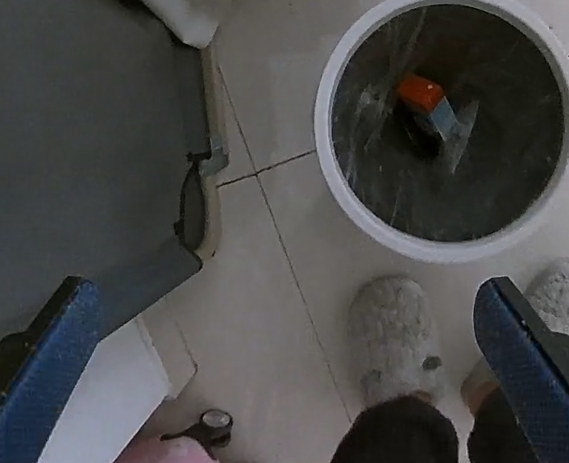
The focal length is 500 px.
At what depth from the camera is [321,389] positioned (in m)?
0.771

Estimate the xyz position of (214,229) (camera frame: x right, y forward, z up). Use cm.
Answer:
(-10.2, 72.9, 0.2)

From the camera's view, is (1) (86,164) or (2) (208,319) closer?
(1) (86,164)

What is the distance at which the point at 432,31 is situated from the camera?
454mm

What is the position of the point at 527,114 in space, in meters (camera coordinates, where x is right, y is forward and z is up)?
(0.256, 0.471, 0.114)

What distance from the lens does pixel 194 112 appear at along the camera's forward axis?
2.184 ft

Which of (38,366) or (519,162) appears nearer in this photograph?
(38,366)

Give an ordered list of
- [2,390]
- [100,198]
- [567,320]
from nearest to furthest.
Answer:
[2,390] < [100,198] < [567,320]

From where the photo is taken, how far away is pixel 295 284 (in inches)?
29.17

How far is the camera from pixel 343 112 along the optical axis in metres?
0.478

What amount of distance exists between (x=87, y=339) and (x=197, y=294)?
671mm

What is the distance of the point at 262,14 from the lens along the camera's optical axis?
26.27 inches

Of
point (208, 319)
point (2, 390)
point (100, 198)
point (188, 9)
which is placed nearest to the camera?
point (2, 390)

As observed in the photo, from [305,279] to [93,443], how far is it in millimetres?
377

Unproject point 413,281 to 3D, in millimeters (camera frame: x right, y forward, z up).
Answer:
(186, 711, -76)

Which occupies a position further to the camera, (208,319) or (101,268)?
(208,319)

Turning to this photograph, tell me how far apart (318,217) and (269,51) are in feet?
0.813

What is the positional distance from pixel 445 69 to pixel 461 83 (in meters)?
0.029

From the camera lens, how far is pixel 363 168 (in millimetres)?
521

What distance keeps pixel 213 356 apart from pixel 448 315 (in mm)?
368

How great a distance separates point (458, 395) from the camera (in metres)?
0.740

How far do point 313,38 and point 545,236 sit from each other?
1.482ft

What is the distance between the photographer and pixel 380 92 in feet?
1.881
